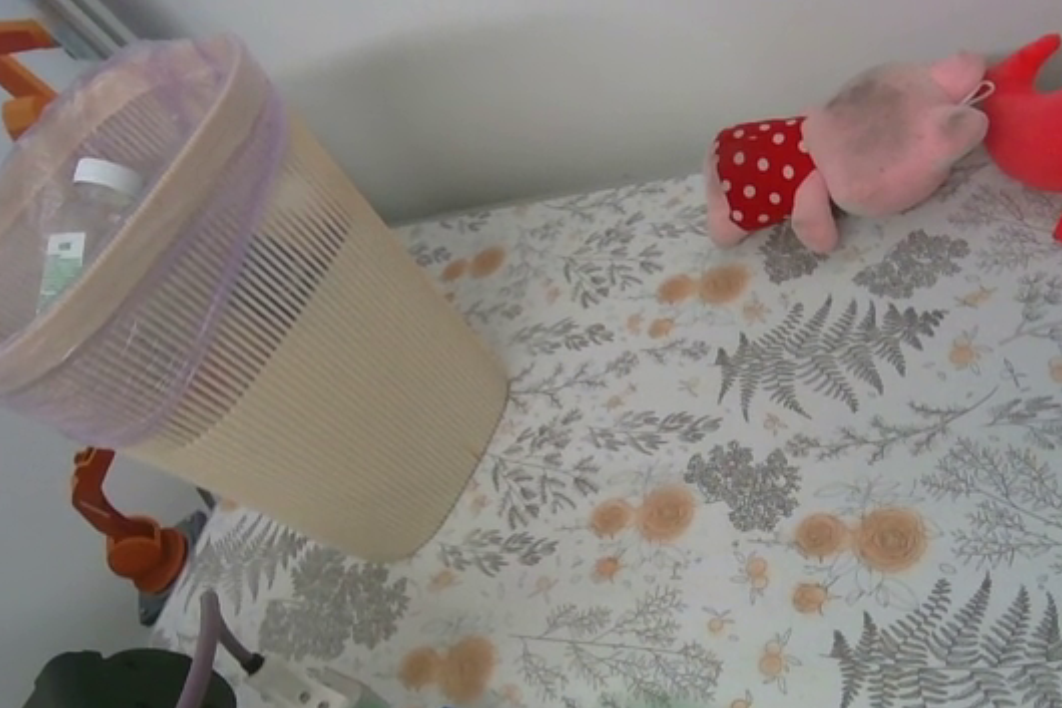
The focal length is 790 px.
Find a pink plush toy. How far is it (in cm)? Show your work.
Location: (874, 153)
Edge pixels: (708, 218), (977, 108)
Size in pixels = sqrt((977 - 708)**2 + (218 - 108)**2) = 291 px
Real size ~ 19.3 cm
Distance = focal length * real size / size in pixels = 790 * 19.3 / 291 = 52.4 cm
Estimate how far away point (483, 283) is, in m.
0.744
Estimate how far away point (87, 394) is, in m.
0.398
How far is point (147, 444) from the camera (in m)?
0.441
